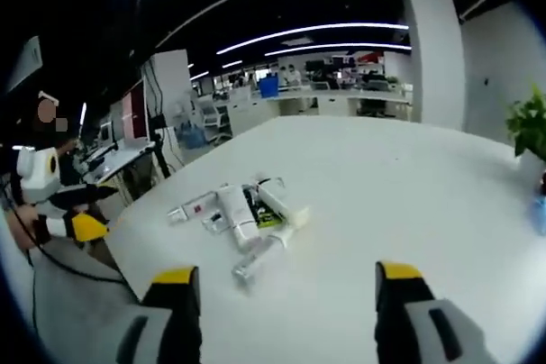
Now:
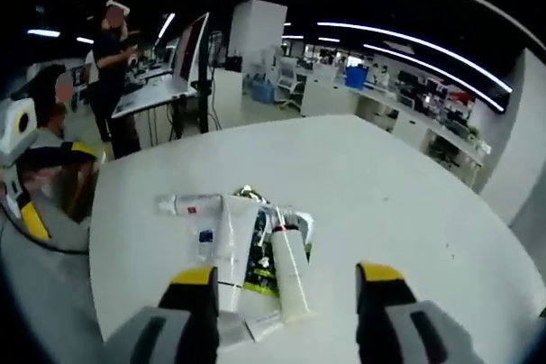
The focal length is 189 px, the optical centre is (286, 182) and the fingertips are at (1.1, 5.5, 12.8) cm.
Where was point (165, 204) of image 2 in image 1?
[176, 212]
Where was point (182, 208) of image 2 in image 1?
[190, 209]
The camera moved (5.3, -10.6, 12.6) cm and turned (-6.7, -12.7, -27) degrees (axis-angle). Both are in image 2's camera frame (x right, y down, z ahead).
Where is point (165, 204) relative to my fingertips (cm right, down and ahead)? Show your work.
In image 1: (176, 212)
Lens distortion: noticeable, but triangulation still works here
Corrected for the turn = (176, 212) rotated by (6.7, 12.7, 27) degrees = (228, 150)
Shift in x = 228 - 165 = 63 px
Pixels from centre = 228 - 286 = -58 px
Depth = (focal length * move right - pixels from centre * move ahead) / shift = (189 * 5.3 - (-58) * 12.6) / 63 = (1001.7 - (-730.8)) / 63 = 1732.5 / 63 = 27.5 cm
Right of the camera ~ -20.8 cm
Down from the camera ~ 3.7 cm
From the fingertips = (right, down, depth) - fingertips = (-20.8, 3.7, 27.5) - (1.1, 5.5, 12.8) = (-21.9, -1.8, 14.7) cm
If I closed now, would that point be between the fingertips? no
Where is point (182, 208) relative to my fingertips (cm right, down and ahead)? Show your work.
In image 1: (190, 209)
Lens distortion: noticeable, but triangulation still works here
Corrected for the turn = (190, 209) rotated by (6.7, 12.7, 27) degrees = (240, 153)
Shift in x = 240 - 182 = 58 px
Pixels from centre = 240 - 286 = -46 px
Depth = (focal length * move right - pixels from centre * move ahead) / shift = (189 * 5.3 - (-46) * 12.6) / 58 = (1001.7 - (-579.6)) / 58 = 1581.3 / 58 = 27.3 cm
Right of the camera ~ -17.0 cm
Down from the camera ~ 4.2 cm
From the fingertips = (right, down, depth) - fingertips = (-17.0, 4.2, 27.3) - (1.1, 5.5, 12.8) = (-18.1, -1.3, 14.5) cm
If I closed now, would that point be between the fingertips? no
